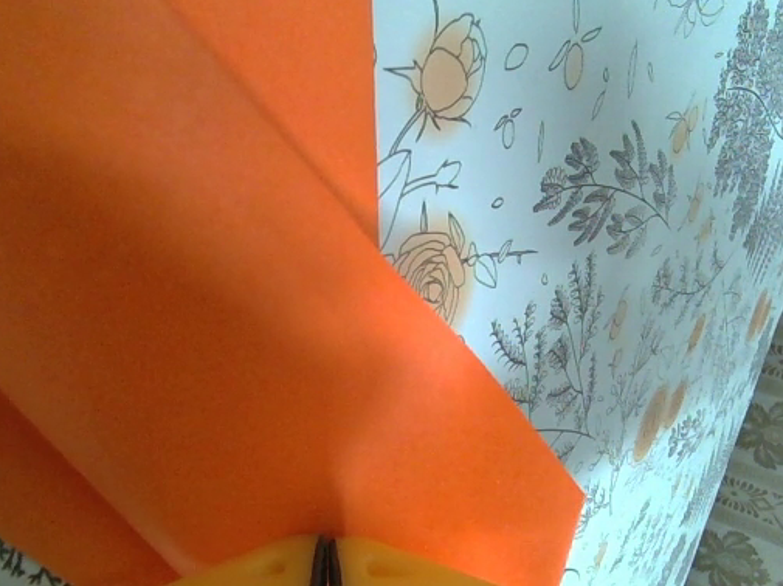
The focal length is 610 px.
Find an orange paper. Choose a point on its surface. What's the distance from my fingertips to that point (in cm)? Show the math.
Where the fingertips would meet: pixel (328, 563), depth ≈ 9.4 cm
Orange paper: pixel (100, 210), depth ≈ 6.6 cm
Forward = object depth − fingertip depth = 6.6 − 9.4 = -2.8 cm
Right of the fingertips ≈ -2.6 cm
Down from the fingertips ≈ -4.9 cm
Total distance = √(forward² + right² + down²) = √((-2.8)² + (-2.6)² + (-4.9)²) = 6.2 cm
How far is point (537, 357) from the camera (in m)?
0.162
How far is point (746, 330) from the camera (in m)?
0.411
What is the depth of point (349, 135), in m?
0.089
